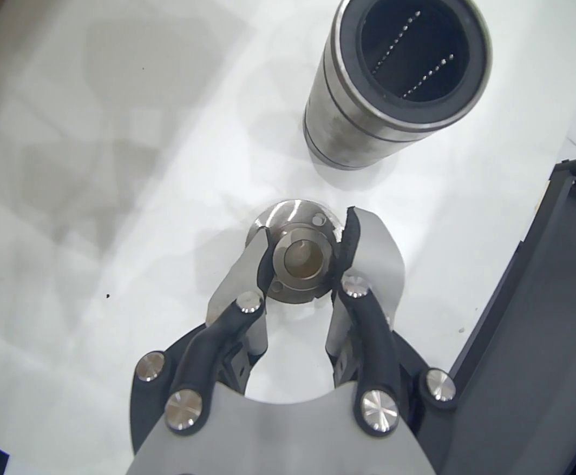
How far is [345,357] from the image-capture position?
0.08 meters

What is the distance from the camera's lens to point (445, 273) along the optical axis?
0.495 ft

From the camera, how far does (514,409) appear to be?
15.17 inches

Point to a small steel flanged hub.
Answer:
[289,215]

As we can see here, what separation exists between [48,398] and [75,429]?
25 millimetres

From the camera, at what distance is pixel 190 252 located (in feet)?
0.47

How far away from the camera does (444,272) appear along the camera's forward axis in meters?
0.15

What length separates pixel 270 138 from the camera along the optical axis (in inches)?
5.46

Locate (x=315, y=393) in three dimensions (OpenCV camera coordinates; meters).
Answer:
(0.016, 0.093, 0.153)

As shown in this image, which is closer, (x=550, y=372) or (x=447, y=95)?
(x=447, y=95)

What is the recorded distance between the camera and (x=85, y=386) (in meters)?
0.15

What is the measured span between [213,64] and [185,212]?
81 millimetres

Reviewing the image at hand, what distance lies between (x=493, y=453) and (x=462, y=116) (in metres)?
0.57

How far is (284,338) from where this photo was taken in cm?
14.9

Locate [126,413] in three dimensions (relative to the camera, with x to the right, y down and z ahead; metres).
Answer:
(-0.096, 0.104, 0.149)

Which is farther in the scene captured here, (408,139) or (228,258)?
(228,258)

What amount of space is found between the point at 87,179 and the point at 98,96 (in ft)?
0.15

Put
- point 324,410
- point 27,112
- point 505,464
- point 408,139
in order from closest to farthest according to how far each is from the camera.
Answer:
point 324,410 → point 408,139 → point 27,112 → point 505,464
